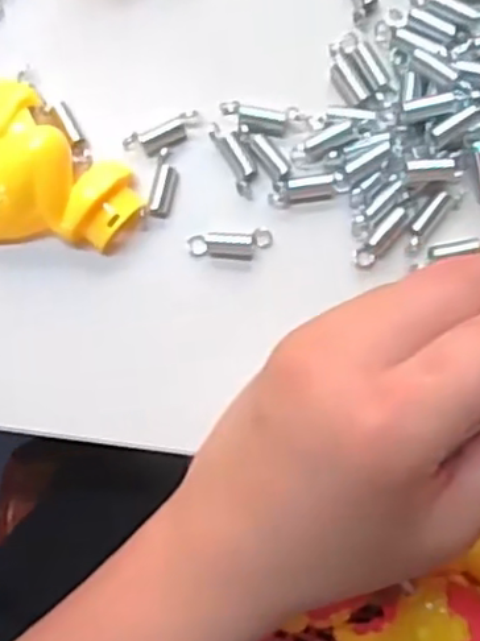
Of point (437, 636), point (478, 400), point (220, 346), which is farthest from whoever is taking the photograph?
point (437, 636)

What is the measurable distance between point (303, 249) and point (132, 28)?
0.323ft

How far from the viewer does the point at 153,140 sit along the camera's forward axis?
0.27 metres

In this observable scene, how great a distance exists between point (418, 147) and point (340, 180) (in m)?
0.03

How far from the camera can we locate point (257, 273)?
0.906ft

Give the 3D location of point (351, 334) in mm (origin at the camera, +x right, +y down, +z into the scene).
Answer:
(29, 4, 222)

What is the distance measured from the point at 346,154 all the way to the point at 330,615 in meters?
0.20

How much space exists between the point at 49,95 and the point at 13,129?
27 millimetres

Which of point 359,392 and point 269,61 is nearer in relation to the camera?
point 359,392

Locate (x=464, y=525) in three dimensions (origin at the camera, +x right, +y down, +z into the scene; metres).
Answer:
(0.062, 0.058, 0.230)

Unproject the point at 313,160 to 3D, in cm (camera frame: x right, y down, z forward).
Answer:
(2.3, -5.3, 27.3)

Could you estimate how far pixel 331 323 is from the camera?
0.23 m

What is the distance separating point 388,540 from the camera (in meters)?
0.22

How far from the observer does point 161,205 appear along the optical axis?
27.4 centimetres

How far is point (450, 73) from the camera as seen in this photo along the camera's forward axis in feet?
0.88

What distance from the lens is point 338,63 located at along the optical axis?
27.5 cm

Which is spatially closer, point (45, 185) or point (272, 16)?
point (45, 185)

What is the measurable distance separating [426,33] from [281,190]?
0.07m

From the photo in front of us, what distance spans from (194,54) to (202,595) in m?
0.18

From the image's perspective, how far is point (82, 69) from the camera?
276mm

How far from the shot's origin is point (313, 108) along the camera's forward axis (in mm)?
276

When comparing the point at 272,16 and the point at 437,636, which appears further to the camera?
the point at 437,636

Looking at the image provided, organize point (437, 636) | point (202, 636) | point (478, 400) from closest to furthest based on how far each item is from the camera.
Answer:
point (478, 400), point (202, 636), point (437, 636)
